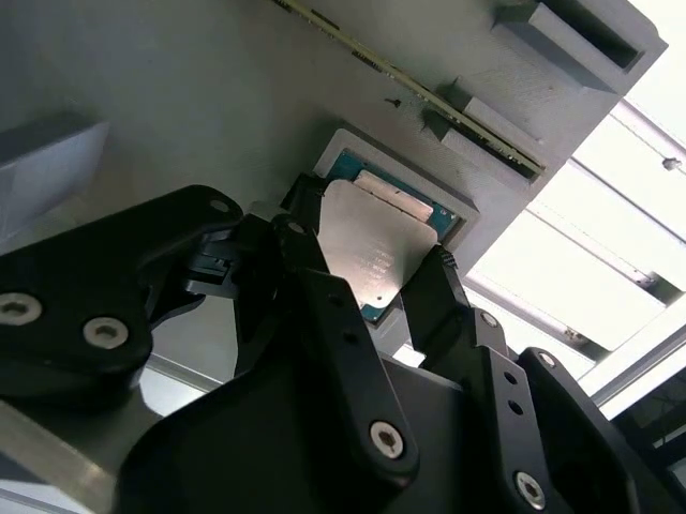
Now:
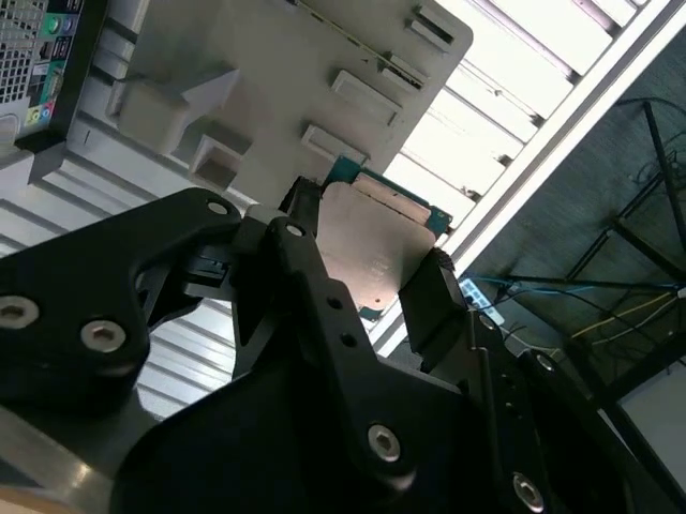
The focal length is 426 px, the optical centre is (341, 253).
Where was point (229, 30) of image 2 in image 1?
[70, 31]
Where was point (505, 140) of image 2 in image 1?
[674, 258]
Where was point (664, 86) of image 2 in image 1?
out of view
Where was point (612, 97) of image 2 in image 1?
out of view
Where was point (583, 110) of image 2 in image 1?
out of view
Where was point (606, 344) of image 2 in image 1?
hidden
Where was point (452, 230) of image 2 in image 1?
hidden
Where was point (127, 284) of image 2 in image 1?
on the gripper
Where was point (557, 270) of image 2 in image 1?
hidden
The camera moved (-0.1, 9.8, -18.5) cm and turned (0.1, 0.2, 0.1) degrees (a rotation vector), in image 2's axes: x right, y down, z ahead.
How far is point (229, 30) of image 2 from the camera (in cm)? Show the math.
Match in image 1: (70, 31)
Lens distortion: small
Corrected for the turn = (70, 31) rotated by (-0.1, -0.2, -0.1) degrees = (68, 32)
Shift in x = 68 - 229 = -161 px
Pixels from centre = 68 - 341 = -273 px
Depth = (focal length · move right - pixels from centre · move ahead) / shift = (426 · (-0.1) - (-273) · (-18.5)) / (-161) = (-42.6 - 5050.5) / (-161) = -5093.1 / (-161) = 31.6 cm
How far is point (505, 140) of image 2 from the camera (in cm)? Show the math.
Match in image 1: (674, 258)
Lens distortion: small
Corrected for the turn = (674, 258) rotated by (-0.1, -0.2, -0.1) degrees = (672, 258)
Shift in x = 672 - 505 = 167 px
Pixels from centre = 672 - 341 = 331 px
Depth = (focal length · move right - pixels from centre · move ahead) / shift = (426 · (-0.1) - 331 · (-18.5)) / 167 = (-42.6 - (-6123.5)) / 167 = 6080.9 / 167 = 36.4 cm
